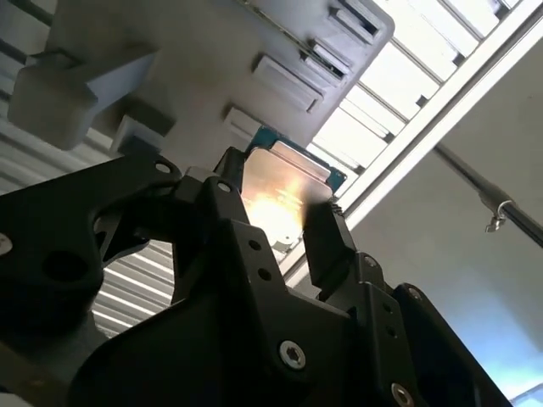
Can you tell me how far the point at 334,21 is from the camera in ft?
0.811

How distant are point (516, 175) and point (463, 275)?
1.689 ft

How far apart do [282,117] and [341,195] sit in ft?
0.338

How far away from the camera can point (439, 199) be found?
1293 mm

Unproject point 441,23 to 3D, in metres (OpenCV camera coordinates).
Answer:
(0.132, -0.139, 0.257)

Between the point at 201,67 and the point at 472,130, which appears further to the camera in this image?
the point at 472,130

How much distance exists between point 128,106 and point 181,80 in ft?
0.172

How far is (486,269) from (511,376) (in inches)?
38.70

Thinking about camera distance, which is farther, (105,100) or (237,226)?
(105,100)

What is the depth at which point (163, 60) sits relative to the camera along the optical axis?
26.3 cm

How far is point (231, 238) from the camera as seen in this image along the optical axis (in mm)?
84

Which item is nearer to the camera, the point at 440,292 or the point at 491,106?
the point at 491,106

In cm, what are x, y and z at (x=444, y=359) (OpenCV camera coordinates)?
(4.7, 4.3, 9.0)

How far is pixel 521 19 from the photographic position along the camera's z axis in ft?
0.833

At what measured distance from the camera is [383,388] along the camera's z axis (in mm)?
65

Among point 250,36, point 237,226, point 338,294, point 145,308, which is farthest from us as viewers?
point 145,308

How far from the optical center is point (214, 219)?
0.299ft

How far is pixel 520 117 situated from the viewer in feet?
3.707

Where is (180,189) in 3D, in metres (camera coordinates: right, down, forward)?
(-0.028, -0.004, 0.105)

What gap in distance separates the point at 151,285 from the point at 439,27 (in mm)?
389

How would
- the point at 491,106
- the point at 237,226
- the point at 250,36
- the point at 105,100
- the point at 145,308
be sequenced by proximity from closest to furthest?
the point at 237,226 → the point at 105,100 → the point at 250,36 → the point at 145,308 → the point at 491,106

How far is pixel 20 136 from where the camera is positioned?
301 millimetres

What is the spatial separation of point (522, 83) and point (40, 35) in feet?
4.293
